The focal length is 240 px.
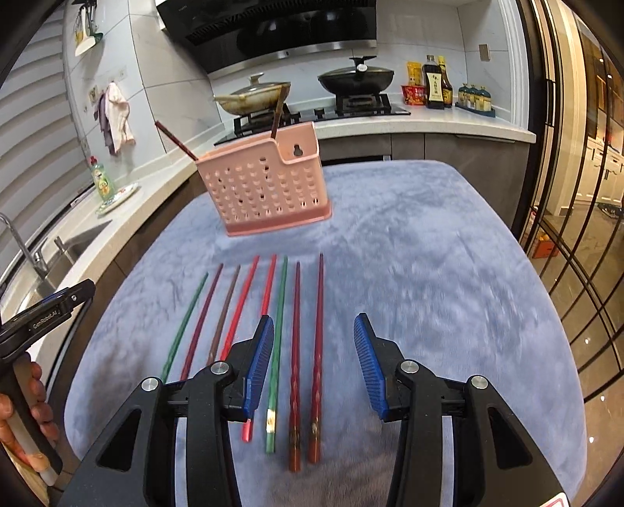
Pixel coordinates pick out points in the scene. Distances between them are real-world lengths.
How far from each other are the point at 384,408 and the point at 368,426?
12.3 cm

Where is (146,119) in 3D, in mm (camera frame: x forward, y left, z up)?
(632, 633, 539)

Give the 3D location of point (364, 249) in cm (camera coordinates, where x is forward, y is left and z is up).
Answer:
(30.4, -6.5, 1.6)

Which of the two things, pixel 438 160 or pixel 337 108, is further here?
pixel 337 108

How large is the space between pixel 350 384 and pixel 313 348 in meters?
0.051

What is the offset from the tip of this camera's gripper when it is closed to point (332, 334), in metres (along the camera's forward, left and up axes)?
(0.096, -0.017, -0.033)

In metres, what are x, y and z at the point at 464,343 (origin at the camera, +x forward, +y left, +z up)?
(0.182, -0.139, -0.074)

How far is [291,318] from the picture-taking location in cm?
24.9

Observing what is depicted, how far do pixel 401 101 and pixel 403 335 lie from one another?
4.199 feet

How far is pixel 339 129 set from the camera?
0.673 meters

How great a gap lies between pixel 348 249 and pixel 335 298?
80 mm

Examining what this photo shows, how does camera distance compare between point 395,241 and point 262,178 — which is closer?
point 395,241

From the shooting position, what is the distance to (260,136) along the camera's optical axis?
33.6 cm

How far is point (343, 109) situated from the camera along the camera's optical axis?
2.743ft

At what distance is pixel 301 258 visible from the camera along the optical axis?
0.317 meters

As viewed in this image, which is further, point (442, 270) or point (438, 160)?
point (438, 160)

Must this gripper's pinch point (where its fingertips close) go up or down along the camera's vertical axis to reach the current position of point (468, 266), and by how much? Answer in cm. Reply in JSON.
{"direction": "up", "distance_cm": 3.1}

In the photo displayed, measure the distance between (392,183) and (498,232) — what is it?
0.221 metres

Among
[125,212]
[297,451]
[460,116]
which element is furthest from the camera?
[460,116]

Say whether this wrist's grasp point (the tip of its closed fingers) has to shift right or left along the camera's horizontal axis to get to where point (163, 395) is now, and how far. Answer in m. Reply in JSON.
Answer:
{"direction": "left", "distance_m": 0.051}

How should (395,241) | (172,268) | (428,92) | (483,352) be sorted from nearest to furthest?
1. (483,352)
2. (395,241)
3. (172,268)
4. (428,92)

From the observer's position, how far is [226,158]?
0.303 meters

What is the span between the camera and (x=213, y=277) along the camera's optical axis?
328mm

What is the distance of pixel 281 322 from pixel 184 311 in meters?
0.146

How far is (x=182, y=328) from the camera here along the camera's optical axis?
264 mm

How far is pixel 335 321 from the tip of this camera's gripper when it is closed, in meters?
0.111

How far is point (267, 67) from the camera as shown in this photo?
3.114 feet
